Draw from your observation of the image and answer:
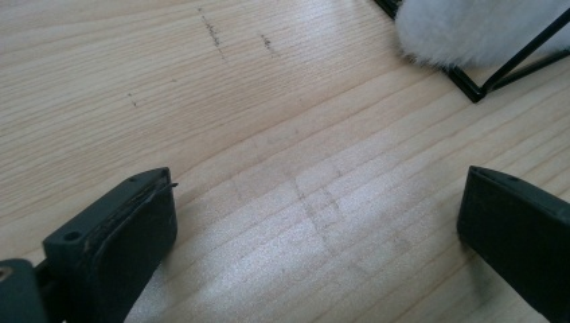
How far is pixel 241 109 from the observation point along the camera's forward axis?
0.122 m

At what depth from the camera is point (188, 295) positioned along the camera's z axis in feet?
0.299

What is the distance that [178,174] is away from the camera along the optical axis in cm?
11.0

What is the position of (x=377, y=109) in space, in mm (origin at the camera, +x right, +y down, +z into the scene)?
(38, -21, 120)

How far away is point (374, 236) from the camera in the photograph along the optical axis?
9.8 cm

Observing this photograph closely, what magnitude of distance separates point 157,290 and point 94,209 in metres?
0.041

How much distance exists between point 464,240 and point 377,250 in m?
0.029

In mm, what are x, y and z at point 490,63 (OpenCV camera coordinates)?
(88, -42, 124)

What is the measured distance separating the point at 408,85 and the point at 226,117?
0.079 meters

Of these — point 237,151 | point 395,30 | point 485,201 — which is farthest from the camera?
point 395,30

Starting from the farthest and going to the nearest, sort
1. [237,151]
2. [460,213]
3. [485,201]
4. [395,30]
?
[395,30] > [237,151] > [460,213] > [485,201]

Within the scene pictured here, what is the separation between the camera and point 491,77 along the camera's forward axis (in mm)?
116

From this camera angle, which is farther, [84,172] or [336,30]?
[336,30]

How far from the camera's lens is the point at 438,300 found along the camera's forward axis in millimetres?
89

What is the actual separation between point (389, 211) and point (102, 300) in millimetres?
85

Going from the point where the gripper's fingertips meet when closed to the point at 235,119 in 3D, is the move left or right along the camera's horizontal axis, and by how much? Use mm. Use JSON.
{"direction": "left", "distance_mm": 30}

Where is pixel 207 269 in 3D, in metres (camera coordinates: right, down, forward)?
(-0.025, 0.035, 0.094)

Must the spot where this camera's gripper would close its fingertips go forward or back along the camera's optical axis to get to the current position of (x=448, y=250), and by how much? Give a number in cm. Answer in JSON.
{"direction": "back", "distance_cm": 1.8}

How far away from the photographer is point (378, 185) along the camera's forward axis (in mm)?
106

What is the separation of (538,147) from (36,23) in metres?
0.235

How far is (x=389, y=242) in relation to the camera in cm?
9.7

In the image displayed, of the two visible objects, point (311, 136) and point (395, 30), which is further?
point (395, 30)

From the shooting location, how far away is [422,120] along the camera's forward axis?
0.117 meters

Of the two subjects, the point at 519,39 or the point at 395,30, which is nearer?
the point at 519,39

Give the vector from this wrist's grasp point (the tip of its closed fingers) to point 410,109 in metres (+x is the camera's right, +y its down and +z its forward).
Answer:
(0.042, -0.029, 0.006)

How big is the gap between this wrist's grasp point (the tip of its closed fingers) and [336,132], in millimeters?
22

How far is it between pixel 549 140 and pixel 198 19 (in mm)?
163
